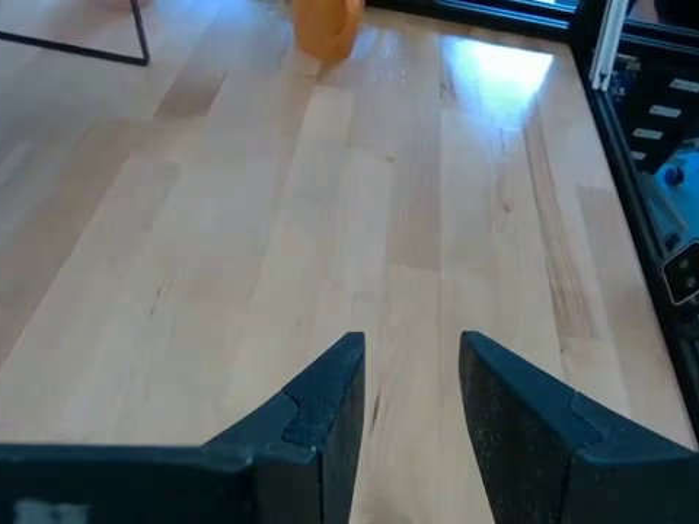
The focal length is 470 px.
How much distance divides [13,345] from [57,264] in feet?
0.219

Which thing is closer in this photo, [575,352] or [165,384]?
[165,384]

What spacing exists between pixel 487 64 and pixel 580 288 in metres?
0.351

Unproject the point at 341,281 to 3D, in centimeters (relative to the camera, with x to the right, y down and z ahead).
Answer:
(-0.6, 1.6, 37.3)

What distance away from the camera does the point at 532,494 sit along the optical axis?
0.223 feet

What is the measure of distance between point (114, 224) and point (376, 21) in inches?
17.89

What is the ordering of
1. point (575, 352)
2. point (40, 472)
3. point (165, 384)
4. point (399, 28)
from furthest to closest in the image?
point (399, 28) → point (575, 352) → point (165, 384) → point (40, 472)

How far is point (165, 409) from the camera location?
0.299m

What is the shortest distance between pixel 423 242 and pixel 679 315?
223 millimetres

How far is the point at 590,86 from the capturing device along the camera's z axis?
60.8 cm

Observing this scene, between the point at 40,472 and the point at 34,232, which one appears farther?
the point at 34,232

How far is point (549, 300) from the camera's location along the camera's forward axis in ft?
1.274

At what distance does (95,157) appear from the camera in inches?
16.62

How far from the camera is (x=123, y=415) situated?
0.962 feet

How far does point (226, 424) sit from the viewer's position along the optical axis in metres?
0.297

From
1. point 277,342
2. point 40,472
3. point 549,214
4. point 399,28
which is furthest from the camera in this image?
point 399,28

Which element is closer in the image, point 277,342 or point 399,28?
point 277,342

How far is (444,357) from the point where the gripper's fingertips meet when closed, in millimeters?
247

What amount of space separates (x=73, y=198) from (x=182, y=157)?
0.096 m

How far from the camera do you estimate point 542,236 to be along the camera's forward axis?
432 millimetres

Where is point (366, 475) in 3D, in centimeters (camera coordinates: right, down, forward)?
(1.1, 13.2, 28.8)

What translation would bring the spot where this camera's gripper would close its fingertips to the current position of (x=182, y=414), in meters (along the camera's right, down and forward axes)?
(-0.119, 0.075, 0.189)

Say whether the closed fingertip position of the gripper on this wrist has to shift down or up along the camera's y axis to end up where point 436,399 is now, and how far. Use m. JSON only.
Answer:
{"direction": "down", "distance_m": 0.075}

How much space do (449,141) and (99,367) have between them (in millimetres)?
383

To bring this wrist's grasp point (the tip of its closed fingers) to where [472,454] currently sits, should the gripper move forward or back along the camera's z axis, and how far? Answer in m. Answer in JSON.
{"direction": "forward", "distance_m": 0.194}

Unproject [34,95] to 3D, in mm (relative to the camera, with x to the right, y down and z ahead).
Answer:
(-302, -160, 461)

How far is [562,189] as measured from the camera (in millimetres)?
476
